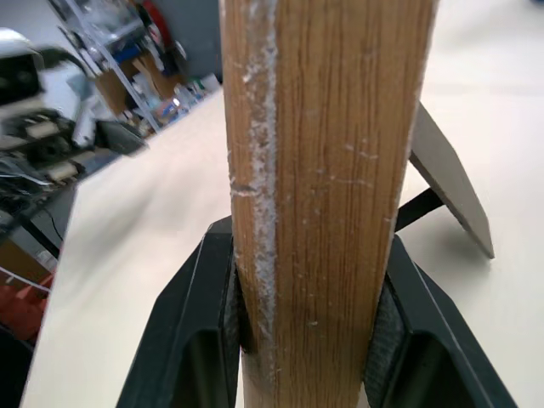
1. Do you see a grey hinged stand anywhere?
yes
